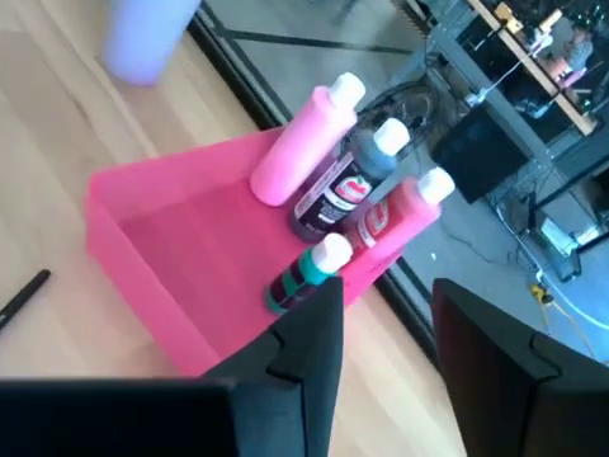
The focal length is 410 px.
Q1. what sideways direction should the pink tray located at column 190, row 245 move in to be centred in the image horizontally?
(1) right (2) left
A1. (1) right

Q2. Given that the white cap located at column 331, row 253 won't move, must the pink tray located at column 190, row 245 go left or right to reach it?
(1) left (2) right
A2. (2) right

Q3. Assess: is the white cap located at column 331, row 253 narrow enough for a finger spread of 8 centimetres?
(1) No (2) Yes
A3. (2) Yes

